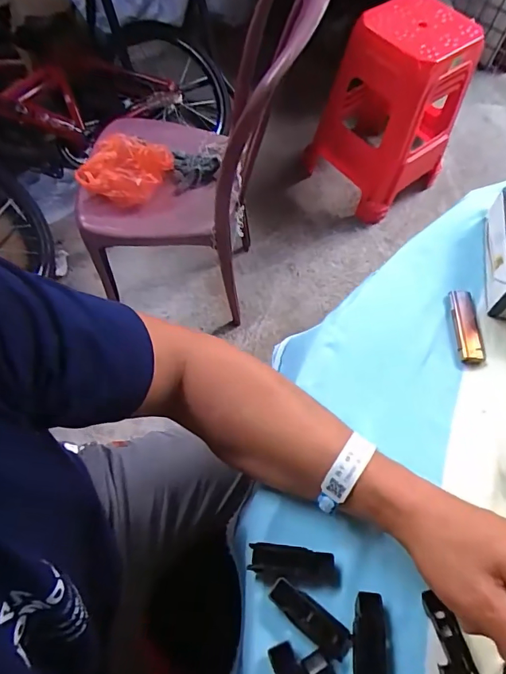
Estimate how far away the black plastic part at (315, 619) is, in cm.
33.6
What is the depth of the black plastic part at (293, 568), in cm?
35.2
